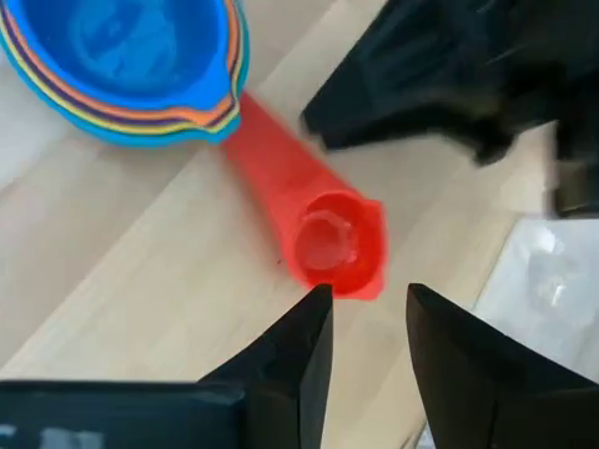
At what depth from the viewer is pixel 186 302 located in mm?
218

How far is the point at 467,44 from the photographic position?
0.141 meters

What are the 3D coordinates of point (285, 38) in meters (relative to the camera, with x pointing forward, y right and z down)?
(0.233, -0.008, -0.107)

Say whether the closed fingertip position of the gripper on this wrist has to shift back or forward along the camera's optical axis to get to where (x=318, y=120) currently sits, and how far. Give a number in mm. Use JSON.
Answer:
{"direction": "forward", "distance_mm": 72}

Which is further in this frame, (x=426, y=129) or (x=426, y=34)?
(x=426, y=129)

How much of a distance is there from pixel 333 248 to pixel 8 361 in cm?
16.6

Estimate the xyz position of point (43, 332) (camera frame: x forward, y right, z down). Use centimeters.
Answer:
(19.2, -11.7, 4.9)

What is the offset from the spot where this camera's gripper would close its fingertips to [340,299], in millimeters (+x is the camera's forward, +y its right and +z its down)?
(149, 8, 28)

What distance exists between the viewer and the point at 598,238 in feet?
1.240

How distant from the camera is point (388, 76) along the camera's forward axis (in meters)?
0.164

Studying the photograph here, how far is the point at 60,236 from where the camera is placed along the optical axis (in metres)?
0.193

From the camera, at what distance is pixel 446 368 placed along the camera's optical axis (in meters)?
0.075

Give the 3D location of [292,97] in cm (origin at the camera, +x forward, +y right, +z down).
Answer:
(23.7, -0.4, -7.4)

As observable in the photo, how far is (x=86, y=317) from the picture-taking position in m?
0.199

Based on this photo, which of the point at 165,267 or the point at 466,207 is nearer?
the point at 165,267

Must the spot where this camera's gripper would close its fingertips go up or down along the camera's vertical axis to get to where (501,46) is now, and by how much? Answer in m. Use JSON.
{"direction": "up", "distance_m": 0.083}

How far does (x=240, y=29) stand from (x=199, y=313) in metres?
0.142

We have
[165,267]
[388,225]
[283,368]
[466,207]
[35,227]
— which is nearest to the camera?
[283,368]

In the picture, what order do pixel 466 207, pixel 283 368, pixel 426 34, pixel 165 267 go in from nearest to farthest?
1. pixel 283 368
2. pixel 426 34
3. pixel 165 267
4. pixel 466 207

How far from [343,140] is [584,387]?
146mm

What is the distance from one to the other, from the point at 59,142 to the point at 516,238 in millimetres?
325

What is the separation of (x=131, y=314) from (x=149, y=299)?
0.011m

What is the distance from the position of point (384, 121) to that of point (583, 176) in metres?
0.087

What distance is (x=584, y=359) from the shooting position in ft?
1.231

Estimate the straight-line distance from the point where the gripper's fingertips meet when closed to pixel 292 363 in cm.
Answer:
4.8

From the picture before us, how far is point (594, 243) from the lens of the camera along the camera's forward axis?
375 mm

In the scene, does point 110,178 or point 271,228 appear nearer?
point 110,178
